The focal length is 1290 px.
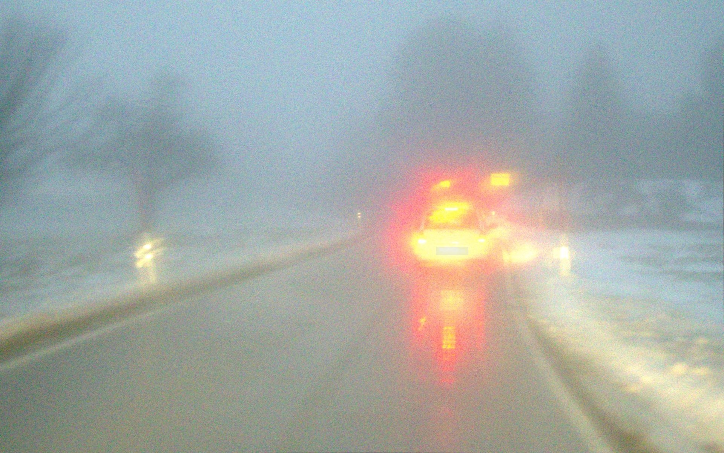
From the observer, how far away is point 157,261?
2106 centimetres

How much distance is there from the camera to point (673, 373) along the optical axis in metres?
11.2

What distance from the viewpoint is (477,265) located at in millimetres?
26323

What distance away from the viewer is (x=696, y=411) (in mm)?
9749

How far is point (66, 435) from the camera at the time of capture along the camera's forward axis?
27.1 feet

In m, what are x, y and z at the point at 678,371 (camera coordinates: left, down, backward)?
(-2.79, 1.30, -11.30)

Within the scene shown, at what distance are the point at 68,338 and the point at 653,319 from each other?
6.91 metres

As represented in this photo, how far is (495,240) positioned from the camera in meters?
26.5

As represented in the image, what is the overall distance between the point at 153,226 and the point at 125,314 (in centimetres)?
445

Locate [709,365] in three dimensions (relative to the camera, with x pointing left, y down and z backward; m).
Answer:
(-3.17, 1.29, -11.70)

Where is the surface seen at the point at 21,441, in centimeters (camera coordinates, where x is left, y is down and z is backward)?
(212, 137, -809)

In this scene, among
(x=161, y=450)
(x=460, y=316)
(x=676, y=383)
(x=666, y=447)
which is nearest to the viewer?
(x=161, y=450)

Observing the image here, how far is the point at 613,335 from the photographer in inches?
559

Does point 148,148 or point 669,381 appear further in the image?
point 148,148

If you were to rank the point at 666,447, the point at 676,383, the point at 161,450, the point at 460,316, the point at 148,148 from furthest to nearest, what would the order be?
1. the point at 460,316
2. the point at 148,148
3. the point at 676,383
4. the point at 666,447
5. the point at 161,450

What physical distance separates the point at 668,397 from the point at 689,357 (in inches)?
60.6

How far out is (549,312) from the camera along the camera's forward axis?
18122 millimetres

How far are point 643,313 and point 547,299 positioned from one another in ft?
11.7

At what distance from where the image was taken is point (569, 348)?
14.0 meters

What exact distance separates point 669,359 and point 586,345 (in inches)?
90.0

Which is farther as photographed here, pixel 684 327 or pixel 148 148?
pixel 148 148

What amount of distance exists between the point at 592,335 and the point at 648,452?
6.69 meters

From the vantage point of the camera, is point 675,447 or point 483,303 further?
point 483,303
